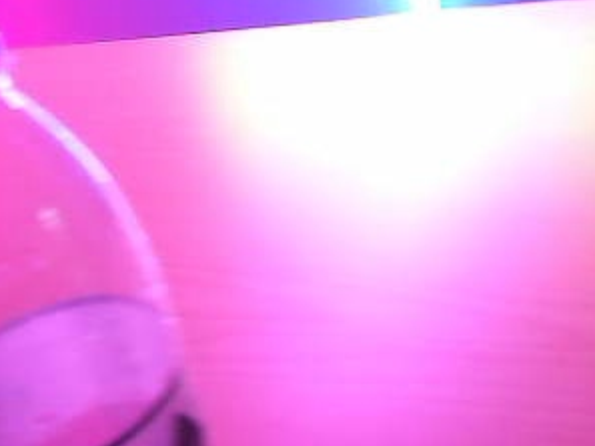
Prompt: Which is more close to camera, point (161, 159) or point (429, 419)? Use a full sentence.
Response: Comparing how far point (161, 159) and point (429, 419) are from the camera, the nearer is point (429, 419).

Prompt: Which is more close to camera, point (407, 419) or point (499, 137)? Use a full sentence.
Response: Comparing how far point (407, 419) and point (499, 137) are from the camera, the nearer is point (407, 419).

Prompt: Which is more close to camera, point (479, 159) or point (117, 121)? Use a full sentence.
Response: Comparing how far point (479, 159) and point (117, 121) are from the camera, the nearer is point (479, 159).

Prompt: For this image, determine the depth of point (329, 43). (in cm) Use a full sentence.
Response: From the lens, point (329, 43) is about 72.6 cm away.

Prompt: Let me check the distance from point (329, 43) to point (479, 159). (in cm) Use a full sentence.
Response: Taking depth into account, point (329, 43) and point (479, 159) are 24.2 cm apart.

